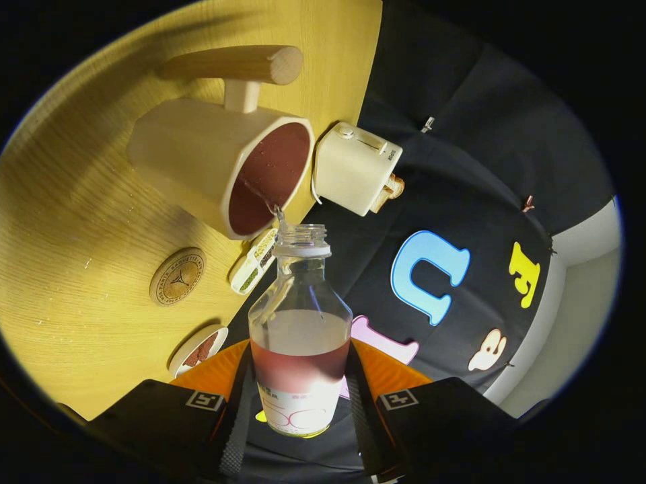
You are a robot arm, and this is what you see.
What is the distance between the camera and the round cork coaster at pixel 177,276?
I'd say 21.1 centimeters.
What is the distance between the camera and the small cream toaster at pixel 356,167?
I'd say 38.6 centimeters.
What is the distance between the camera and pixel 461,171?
I'd say 82.6 centimeters.
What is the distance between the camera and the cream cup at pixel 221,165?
I'd say 8.0 centimeters.
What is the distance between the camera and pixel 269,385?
I'd say 10.0 centimeters.
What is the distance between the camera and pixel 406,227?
I'd say 74.1 centimeters.
